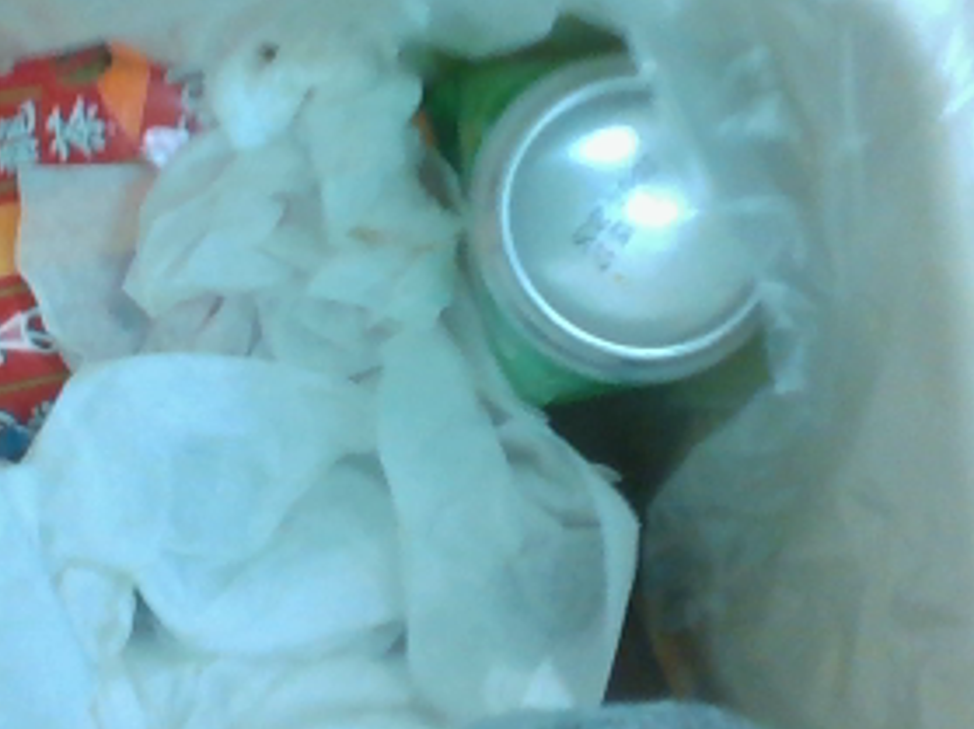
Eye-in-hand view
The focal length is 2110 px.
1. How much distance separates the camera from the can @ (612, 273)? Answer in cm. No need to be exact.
36cm
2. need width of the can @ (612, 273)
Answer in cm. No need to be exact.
4cm
